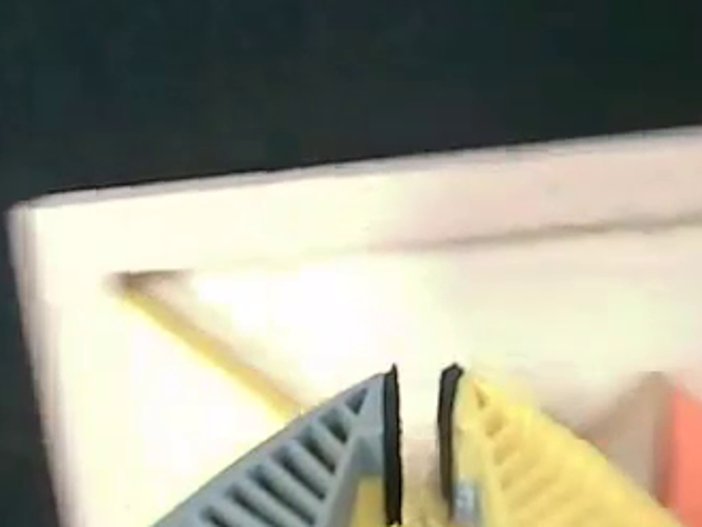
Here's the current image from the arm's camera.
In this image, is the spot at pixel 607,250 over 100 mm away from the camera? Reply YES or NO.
YES
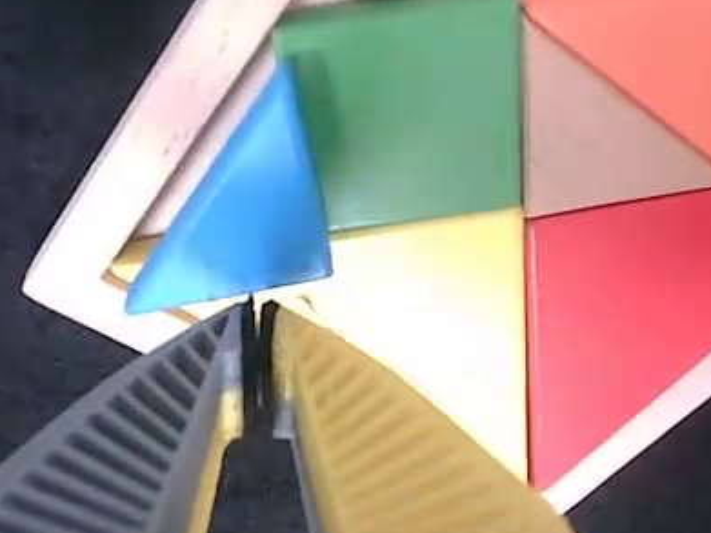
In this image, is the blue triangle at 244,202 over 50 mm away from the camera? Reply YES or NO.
YES
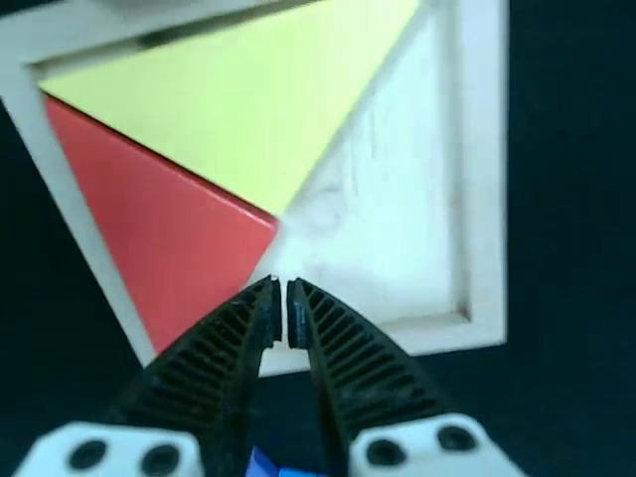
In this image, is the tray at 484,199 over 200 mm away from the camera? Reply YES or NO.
NO
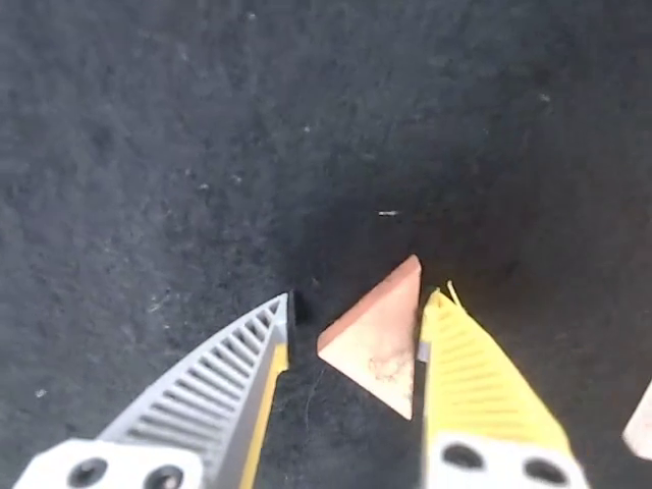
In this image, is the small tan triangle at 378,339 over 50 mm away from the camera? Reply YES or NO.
YES
